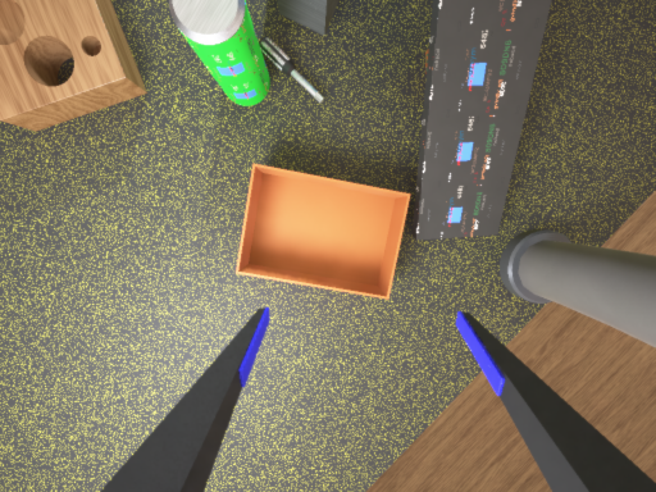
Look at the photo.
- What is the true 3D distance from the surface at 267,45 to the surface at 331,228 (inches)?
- about 8 inches
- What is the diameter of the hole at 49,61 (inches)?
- about 2 inches
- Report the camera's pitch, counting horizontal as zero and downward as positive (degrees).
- about 83°
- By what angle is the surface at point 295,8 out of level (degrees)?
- about 90°
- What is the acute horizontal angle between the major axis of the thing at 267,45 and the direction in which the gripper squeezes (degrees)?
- about 42°
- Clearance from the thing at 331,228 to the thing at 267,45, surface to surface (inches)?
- about 3 inches
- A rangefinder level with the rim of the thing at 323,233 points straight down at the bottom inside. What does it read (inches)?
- about 2 inches
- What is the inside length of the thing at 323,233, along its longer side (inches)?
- about 6 inches
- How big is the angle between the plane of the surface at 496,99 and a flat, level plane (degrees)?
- about 21°
